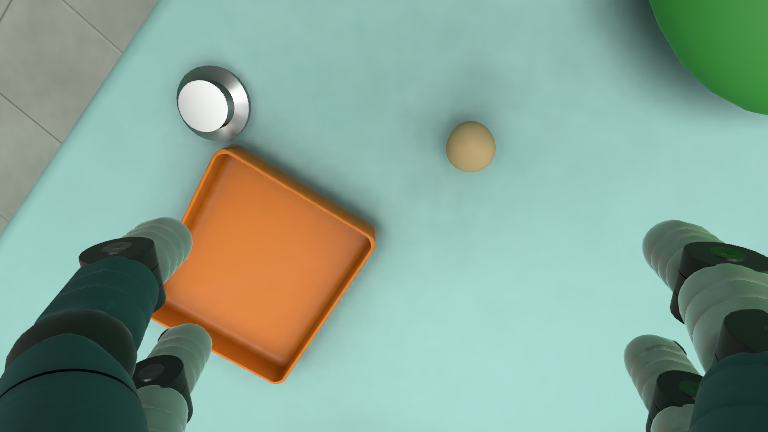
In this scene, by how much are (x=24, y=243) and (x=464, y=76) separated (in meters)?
0.378

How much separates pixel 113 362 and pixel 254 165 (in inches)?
9.62

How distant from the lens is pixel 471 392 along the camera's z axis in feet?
1.262

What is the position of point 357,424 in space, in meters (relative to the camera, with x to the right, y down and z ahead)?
(-0.025, 0.194, 0.405)

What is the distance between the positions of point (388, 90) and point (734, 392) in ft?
0.891

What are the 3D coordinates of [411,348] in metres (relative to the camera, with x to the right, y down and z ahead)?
(0.024, 0.113, 0.373)

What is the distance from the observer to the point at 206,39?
0.980 feet

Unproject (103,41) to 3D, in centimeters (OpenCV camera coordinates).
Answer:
(-65.6, -40.8, 102.0)

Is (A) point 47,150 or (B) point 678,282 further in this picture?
(A) point 47,150

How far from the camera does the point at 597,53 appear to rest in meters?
0.286

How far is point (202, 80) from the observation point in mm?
289

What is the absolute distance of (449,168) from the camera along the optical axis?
12.53 inches

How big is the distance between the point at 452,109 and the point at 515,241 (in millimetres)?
112

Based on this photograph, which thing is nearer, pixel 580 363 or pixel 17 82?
pixel 580 363

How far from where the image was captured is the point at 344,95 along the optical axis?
0.305m

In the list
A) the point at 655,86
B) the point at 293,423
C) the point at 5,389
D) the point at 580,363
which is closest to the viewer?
the point at 5,389

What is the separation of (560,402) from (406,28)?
333 millimetres

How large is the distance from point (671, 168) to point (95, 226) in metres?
0.441

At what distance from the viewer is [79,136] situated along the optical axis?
1.078 ft

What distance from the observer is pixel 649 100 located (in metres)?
0.294

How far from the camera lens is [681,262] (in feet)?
0.328

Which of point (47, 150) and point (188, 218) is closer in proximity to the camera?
point (188, 218)

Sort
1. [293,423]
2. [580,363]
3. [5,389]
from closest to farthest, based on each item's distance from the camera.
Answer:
[5,389] → [580,363] → [293,423]
